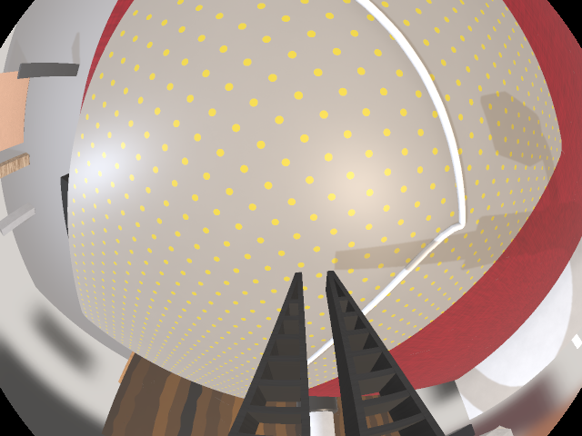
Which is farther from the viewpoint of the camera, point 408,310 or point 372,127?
point 408,310

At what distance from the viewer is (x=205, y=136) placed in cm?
10.2

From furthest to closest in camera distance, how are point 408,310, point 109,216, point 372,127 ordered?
point 408,310 > point 109,216 > point 372,127

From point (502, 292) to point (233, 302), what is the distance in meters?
0.35

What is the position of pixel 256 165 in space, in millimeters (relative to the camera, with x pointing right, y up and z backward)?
(-18, 28, -110)

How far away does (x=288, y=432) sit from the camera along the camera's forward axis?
0.33m

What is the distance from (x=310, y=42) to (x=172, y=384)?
0.63m

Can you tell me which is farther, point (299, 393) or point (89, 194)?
point (89, 194)

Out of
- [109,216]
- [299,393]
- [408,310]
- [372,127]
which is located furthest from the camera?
[408,310]

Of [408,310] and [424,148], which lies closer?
[424,148]

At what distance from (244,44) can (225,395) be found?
0.63m

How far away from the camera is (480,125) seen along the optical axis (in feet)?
0.30

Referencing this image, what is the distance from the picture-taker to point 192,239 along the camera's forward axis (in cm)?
13.1

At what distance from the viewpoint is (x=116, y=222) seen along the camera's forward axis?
12.6 cm

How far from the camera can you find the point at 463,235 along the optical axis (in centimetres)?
13.0

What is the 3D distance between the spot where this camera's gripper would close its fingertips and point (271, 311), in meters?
0.06

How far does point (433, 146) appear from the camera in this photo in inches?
4.00

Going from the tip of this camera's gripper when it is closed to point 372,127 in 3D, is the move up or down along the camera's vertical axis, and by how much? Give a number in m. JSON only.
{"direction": "up", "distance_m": 0.086}

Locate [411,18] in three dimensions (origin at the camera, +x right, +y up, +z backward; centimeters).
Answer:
(7.0, 11.5, -6.6)

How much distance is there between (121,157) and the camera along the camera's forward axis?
0.342ft

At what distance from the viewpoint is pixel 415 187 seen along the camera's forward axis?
0.11m

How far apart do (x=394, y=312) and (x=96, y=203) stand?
278mm

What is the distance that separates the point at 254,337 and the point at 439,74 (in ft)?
0.85

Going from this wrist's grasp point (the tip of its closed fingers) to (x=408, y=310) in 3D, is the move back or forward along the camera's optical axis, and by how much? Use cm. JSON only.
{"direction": "forward", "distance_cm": 4.6}

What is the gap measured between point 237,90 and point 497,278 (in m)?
0.32

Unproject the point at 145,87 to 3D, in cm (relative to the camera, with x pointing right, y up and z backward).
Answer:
(-8.7, 7.7, -8.6)

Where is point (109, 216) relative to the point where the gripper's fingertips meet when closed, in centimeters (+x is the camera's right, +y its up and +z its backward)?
(-15.9, 3.9, -0.3)
